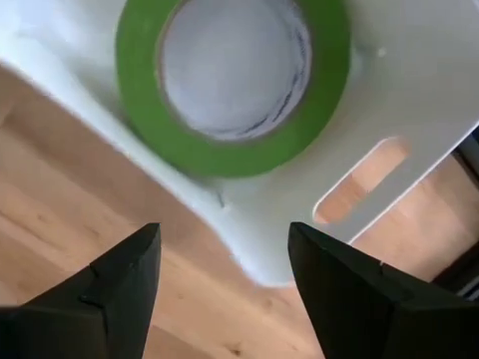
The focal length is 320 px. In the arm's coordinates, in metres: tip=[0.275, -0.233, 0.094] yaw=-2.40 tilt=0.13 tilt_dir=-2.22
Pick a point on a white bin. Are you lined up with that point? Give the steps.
White bin: at (432, 90)
Where the gripper would land: (201, 169)
Gap right in the image ≈ 0.106 m
Gap up in the image ≈ 0.044 m
Image right, in the arm's axes = (cos(yaw), sin(yaw)) = (cos(-2.40), sin(-2.40)) = (-0.737, -0.675)
Image up, in the arm's axes = (-sin(yaw), cos(yaw)) = (0.675, -0.737)
Move = gap right × image right + gap up × image up = 0.106 × (-0.737, -0.675) + 0.044 × (0.675, -0.737) = (-0.048, -0.104) m
Goal = tip + move = (0.275, -0.233) + (-0.048, -0.104) = (0.227, -0.337) m
Distance to move = √((-0.048)² + (-0.104)²) = 0.115 m
Lined up (within 0.02 m)? 0.115 ≥ 0.02, so no
